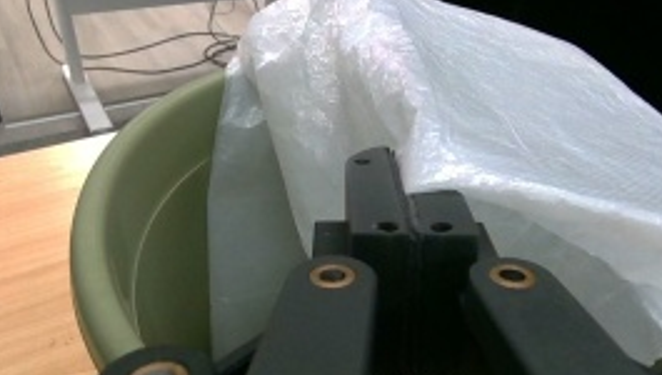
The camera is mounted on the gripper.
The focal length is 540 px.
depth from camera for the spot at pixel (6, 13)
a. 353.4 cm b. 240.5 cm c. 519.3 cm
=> b
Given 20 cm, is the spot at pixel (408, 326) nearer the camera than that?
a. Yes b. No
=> a
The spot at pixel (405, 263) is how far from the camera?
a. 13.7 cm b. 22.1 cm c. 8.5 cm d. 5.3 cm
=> c
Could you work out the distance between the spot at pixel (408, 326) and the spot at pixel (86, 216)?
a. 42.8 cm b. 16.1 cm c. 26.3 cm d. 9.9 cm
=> d
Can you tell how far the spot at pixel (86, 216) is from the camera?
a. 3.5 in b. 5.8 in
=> b
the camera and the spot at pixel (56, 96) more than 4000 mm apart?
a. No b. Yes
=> a
